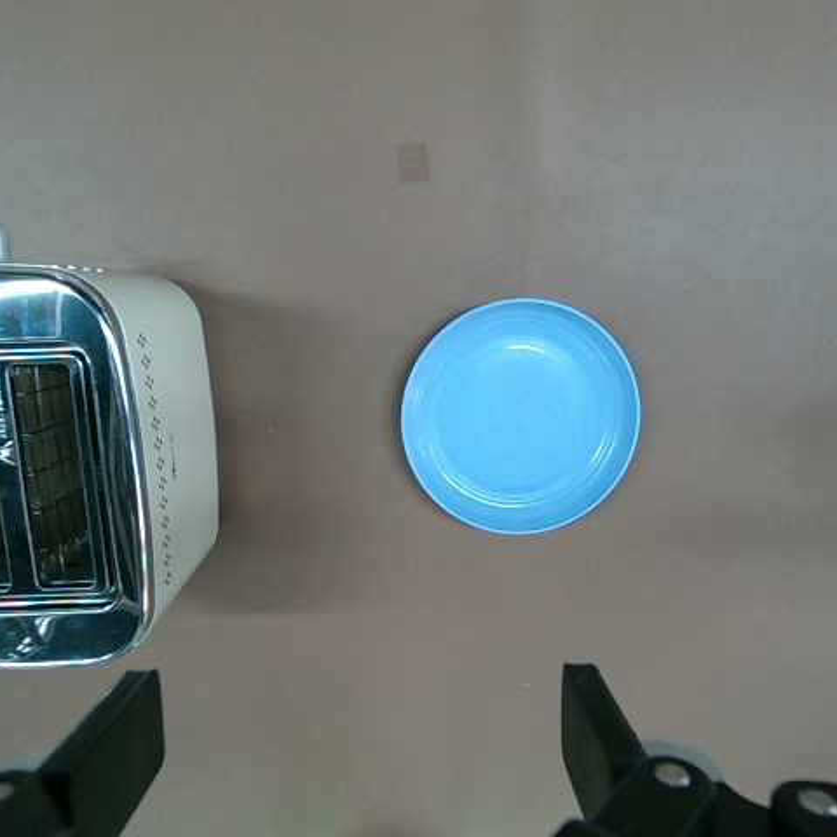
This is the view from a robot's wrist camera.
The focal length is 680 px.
Q1. Please work out how wide the empty blue plate is. I need it in cm. Roughly is fine.
A1. Best guess: 20 cm.

Q2. The empty blue plate @ (522, 414) is how far from the cream toaster @ (39, 462)? I need it in cm. Roughly is fine.
A2. They're about 36 cm apart.

Q3. Which is nearest the camera out of the empty blue plate and the cream toaster?
A3. It's the cream toaster.

